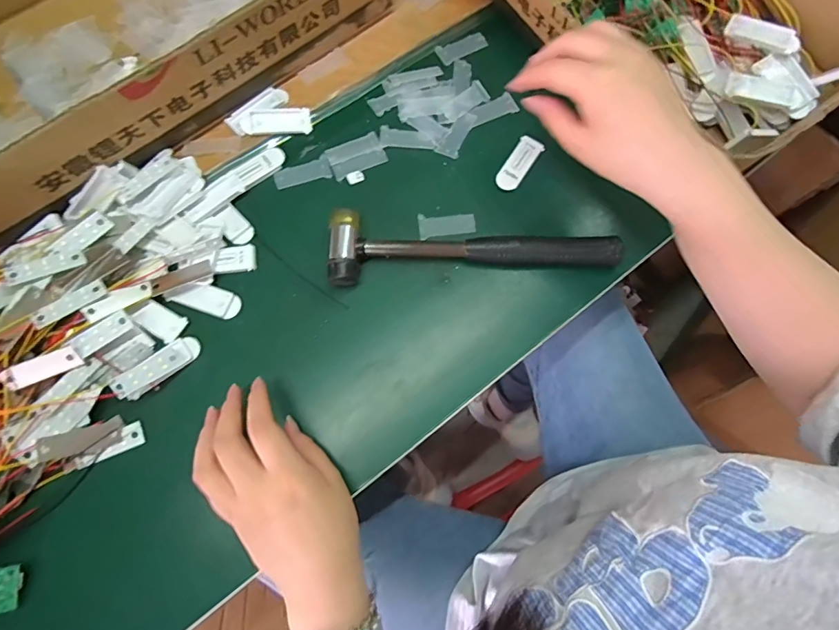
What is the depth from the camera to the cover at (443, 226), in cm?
38.5
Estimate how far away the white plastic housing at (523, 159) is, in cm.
40.0
